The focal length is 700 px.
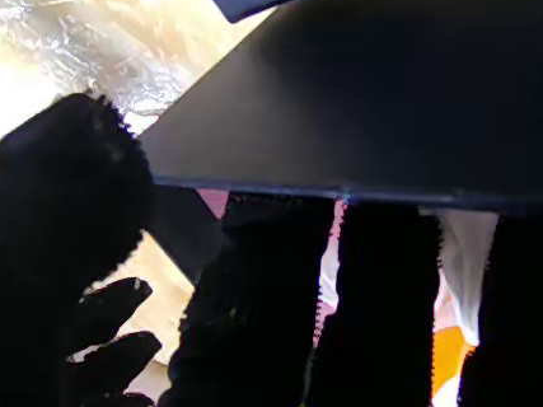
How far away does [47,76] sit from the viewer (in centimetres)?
35.9

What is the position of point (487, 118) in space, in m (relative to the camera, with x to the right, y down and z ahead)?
(0.029, -0.011, 0.093)

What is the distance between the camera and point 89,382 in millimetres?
269

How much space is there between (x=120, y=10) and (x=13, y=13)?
0.298 feet

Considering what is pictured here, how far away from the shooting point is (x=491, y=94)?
0.096m

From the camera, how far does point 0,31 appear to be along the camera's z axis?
35.3 centimetres

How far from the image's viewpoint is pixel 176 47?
0.847 ft

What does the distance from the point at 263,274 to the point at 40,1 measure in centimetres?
22.7

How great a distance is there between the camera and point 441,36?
0.117 m

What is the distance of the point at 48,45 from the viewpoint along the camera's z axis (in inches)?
12.96

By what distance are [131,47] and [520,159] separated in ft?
0.730

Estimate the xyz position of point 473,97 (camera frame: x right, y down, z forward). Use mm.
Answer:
(29, -15, 98)

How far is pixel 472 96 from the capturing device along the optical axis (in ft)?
0.325

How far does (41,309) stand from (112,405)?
0.685ft
